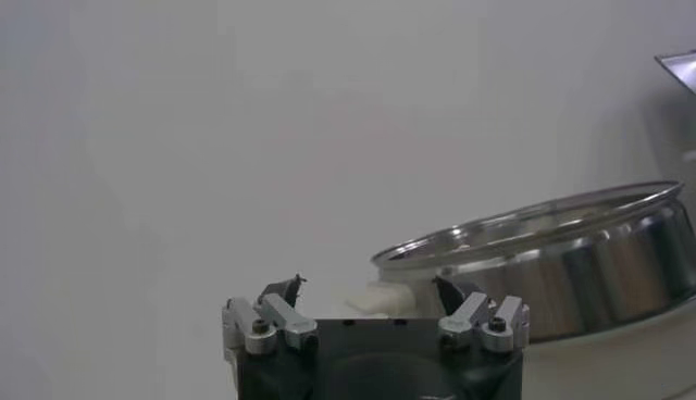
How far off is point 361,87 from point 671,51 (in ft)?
3.14

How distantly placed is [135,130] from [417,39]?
559 millimetres

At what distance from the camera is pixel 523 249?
0.24 meters

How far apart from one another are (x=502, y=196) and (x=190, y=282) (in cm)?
62.6

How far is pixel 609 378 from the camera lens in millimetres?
234

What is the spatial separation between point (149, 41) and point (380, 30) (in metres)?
0.42

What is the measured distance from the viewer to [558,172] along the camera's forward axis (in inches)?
32.21

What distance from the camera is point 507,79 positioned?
0.80 meters

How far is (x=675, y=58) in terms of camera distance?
0.99 meters

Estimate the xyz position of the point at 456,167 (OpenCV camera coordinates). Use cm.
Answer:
(22.2, -7.8, 73.7)

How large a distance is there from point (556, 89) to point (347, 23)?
527 millimetres

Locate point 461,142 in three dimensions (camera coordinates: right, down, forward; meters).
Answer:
(0.237, -0.131, 0.748)

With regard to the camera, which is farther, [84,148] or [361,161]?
[361,161]

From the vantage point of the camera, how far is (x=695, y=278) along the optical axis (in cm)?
24.8

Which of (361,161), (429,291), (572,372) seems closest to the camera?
(572,372)

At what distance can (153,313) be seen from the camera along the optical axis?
1.767ft

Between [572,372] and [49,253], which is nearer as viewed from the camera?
[572,372]

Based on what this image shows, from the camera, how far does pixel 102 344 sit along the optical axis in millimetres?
516

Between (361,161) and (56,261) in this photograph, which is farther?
(361,161)

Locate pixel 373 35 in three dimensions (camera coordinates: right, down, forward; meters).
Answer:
(0.051, -0.339, 0.712)

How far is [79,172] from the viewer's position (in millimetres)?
531

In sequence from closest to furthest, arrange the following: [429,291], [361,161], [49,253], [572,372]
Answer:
[572,372] → [429,291] → [49,253] → [361,161]

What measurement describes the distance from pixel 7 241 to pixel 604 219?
697 mm
